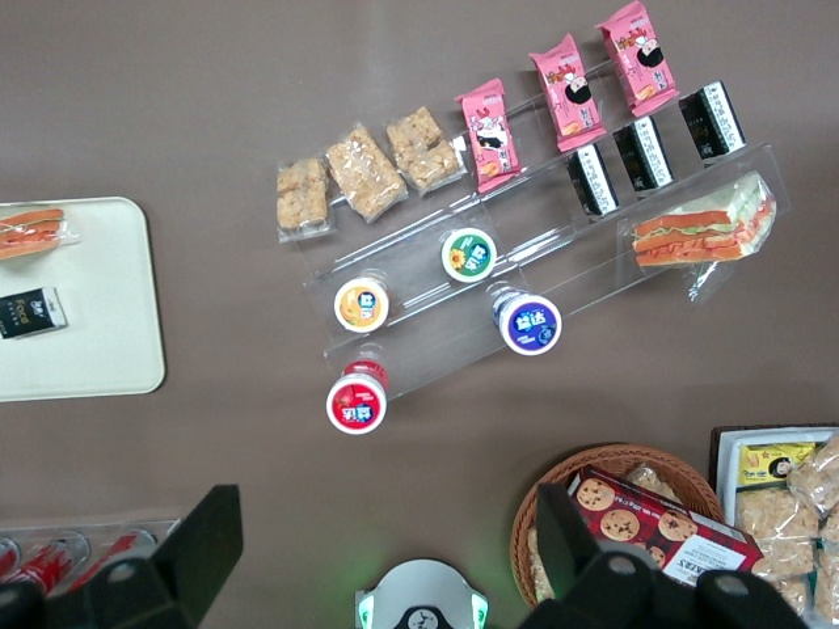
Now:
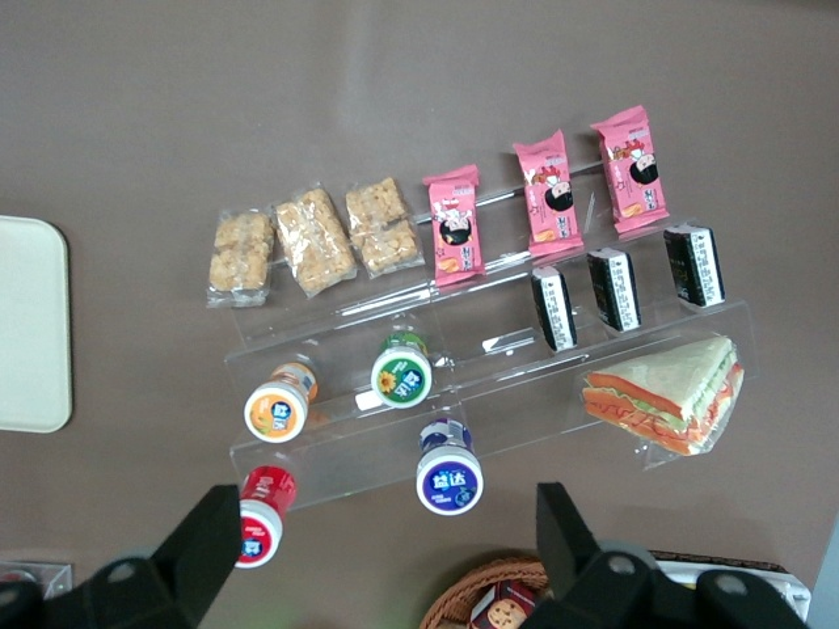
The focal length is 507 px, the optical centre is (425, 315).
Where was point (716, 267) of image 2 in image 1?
[732, 115]
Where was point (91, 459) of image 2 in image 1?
[186, 414]
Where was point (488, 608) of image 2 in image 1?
[577, 490]
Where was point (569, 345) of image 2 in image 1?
[612, 207]
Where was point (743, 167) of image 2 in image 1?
[739, 46]
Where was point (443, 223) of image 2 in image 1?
[479, 131]
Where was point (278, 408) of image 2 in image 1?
[364, 298]
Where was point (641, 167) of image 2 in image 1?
[647, 51]
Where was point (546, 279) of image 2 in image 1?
[582, 150]
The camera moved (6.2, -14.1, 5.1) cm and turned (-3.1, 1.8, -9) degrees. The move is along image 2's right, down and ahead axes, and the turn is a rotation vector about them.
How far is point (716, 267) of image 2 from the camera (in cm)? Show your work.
Match in image 1: (732, 115)
Lens distortion: small
With the camera's turn undone = (732, 115) rotated by (3.1, -1.8, 9) degrees = (746, 137)
Parallax in y = 137 - 267 = -130 px
Pixels from centre = 137 - 315 = -178 px
Depth = (focal length * move down - pixels from centre * move ahead) / parallax = (507 * (-14.1) - (-178) * 5.1) / (-130) = (-7148.7 - (-907.8)) / (-130) = -6240.9 / (-130) = 48.0 cm
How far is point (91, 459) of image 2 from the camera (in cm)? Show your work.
Match in image 1: (186, 414)
Lens distortion: small
With the camera's turn undone = (186, 414) rotated by (3.1, -1.8, 9) degrees = (157, 347)
Parallax in y = 347 - 459 = -112 px
Pixels from centre = 347 - 315 = 32 px
Depth = (focal length * move down - pixels from centre * move ahead) / parallax = (507 * (-14.1) - 32 * 5.1) / (-112) = (-7148.7 - 163.2) / (-112) = -7311.9 / (-112) = 65.3 cm
